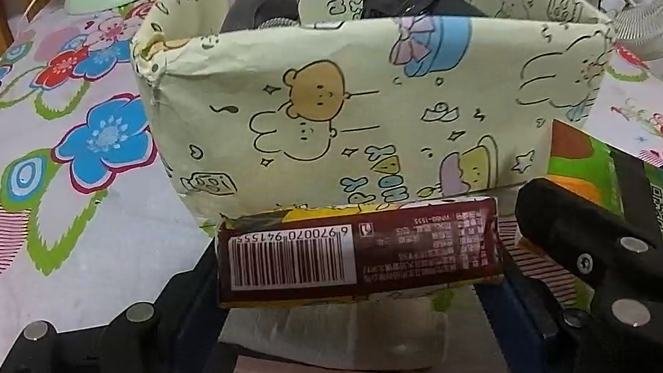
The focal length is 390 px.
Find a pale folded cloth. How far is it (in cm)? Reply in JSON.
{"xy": [340, 334], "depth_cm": 12.6}
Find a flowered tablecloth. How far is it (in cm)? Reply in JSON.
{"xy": [55, 198], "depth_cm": 17.5}
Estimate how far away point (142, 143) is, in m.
0.214
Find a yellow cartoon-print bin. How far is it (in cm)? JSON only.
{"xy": [371, 97], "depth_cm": 13.0}
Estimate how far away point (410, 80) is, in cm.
13.1
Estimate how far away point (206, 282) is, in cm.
8.4
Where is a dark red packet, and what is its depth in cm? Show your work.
Position in the image: (359, 252)
Endpoints: (356, 212), (362, 299)
Span in pixels = √((362 - 356)² + (299 - 212)²) = 87 px
True span ≈ 2.1 cm
Depth = focal length · true span / span in pixels = 390 · 2.1 / 87 = 9.4 cm
